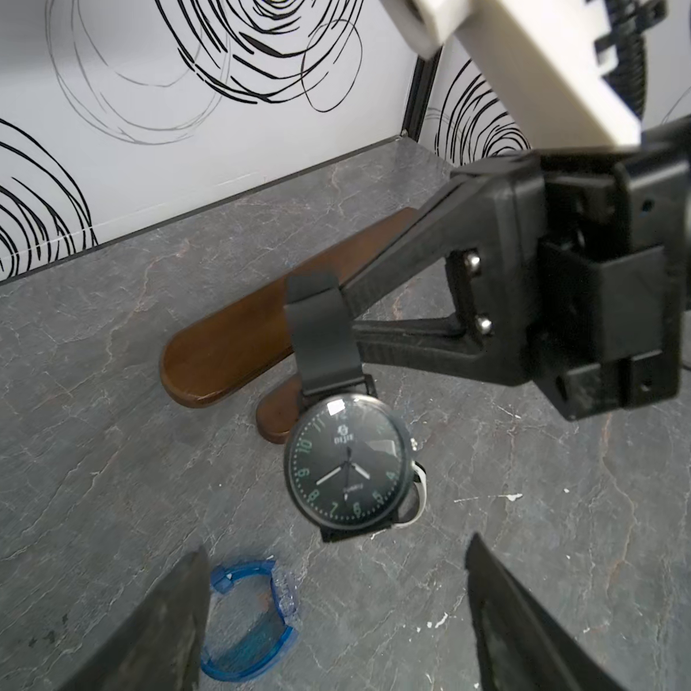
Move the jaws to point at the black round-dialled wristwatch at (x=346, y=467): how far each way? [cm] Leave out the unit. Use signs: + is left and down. [-0.3, -0.9]
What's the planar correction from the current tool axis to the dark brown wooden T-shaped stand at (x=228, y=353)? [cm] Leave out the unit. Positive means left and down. [6.6, 2.1]
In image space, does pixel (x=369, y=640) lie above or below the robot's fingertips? below
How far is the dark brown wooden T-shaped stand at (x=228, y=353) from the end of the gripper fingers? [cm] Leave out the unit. 16.3
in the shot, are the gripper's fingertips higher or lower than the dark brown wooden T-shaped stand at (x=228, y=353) lower
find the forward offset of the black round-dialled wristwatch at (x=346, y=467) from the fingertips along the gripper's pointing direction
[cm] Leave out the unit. 2.3
